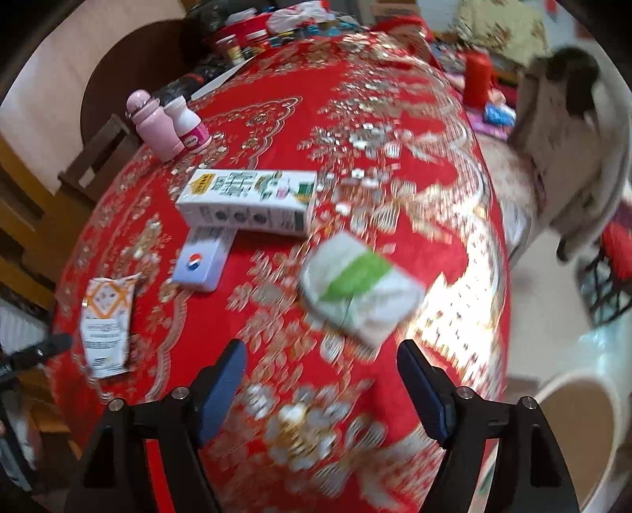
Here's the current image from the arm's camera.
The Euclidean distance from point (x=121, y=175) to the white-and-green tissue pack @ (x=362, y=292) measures 28.6 in.
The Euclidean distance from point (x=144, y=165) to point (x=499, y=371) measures 27.7 in.
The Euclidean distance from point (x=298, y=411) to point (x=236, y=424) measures 2.0 in.
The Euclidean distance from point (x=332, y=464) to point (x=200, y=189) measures 9.3 in.
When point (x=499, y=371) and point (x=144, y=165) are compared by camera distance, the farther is point (x=144, y=165).
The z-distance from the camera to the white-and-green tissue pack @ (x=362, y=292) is 6.0 in.
